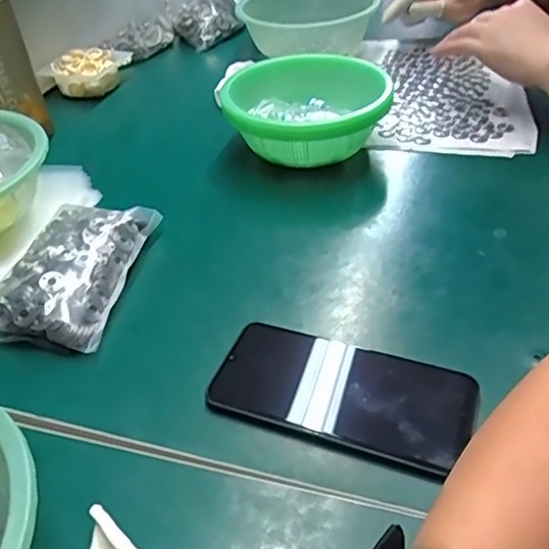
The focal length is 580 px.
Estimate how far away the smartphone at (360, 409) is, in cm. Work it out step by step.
Edge pixels: (222, 361), (471, 436)
Physical size across the view ≈ 15.8 cm
Size in the image = √((471 - 222)² + (436 - 361)²) = 260 px
Depth = focal length · physical size / size in the image = 580 · 15.8 / 260 = 35.2 cm
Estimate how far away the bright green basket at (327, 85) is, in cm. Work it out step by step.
Edge pixels: (219, 98), (393, 98)
Physical size across the view ≈ 17.1 cm
Size in the image = 393 - 219 = 174 px
Depth = focal length · physical size / size in the image = 580 · 17.1 / 174 = 57.0 cm
